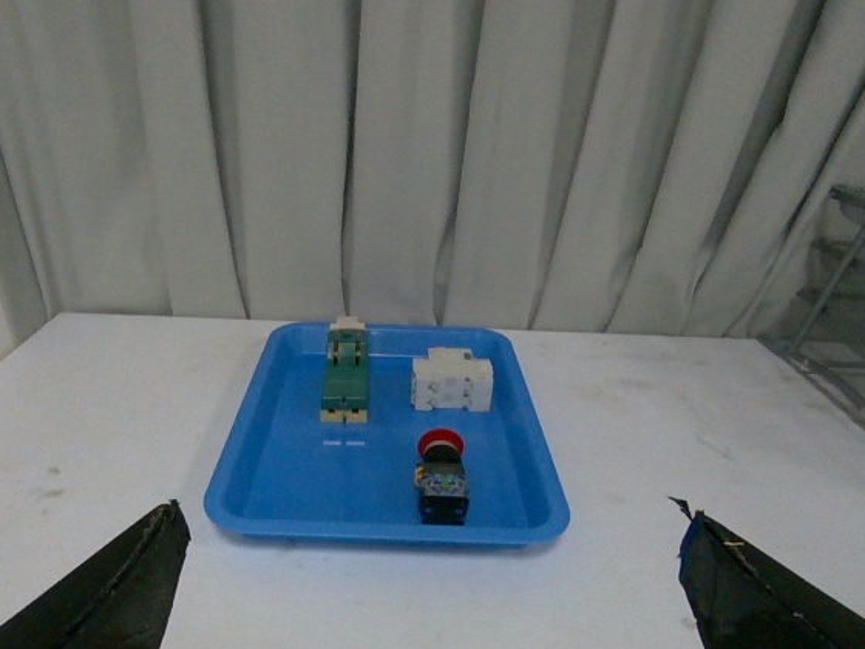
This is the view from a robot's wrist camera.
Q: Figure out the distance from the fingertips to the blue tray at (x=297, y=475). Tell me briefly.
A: The gap is 16.6 in.
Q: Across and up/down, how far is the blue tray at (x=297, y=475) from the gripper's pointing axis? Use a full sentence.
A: It's 2.7 in left and 10.1 in down in the gripper's frame.
